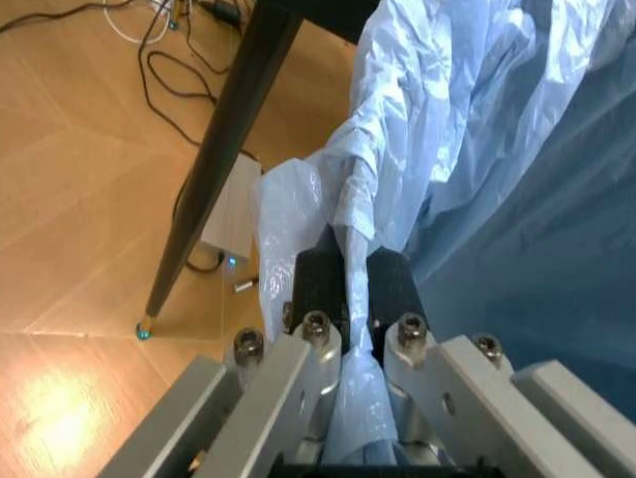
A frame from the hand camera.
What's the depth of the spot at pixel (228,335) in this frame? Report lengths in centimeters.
85.8 centimeters or so.
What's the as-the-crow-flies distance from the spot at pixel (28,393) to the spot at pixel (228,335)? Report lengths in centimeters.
I get 39.8 centimeters.
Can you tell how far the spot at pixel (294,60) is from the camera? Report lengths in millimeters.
Estimated at 1340 millimeters.
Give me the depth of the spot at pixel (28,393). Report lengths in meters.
Around 0.640 meters.
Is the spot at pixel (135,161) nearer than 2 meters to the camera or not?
Yes.
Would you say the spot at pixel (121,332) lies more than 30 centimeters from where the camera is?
Yes.
